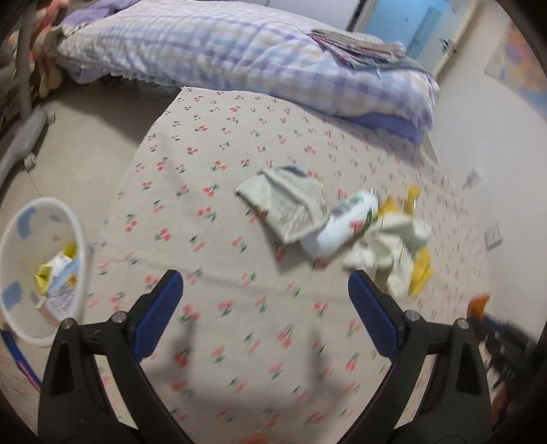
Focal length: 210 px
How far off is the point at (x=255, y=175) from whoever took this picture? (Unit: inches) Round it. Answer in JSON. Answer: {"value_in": 9}
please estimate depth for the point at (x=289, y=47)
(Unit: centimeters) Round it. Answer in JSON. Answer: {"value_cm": 31}
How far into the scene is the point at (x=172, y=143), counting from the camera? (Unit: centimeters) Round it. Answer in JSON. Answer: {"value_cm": 23}
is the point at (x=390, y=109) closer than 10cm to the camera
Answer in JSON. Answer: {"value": false}
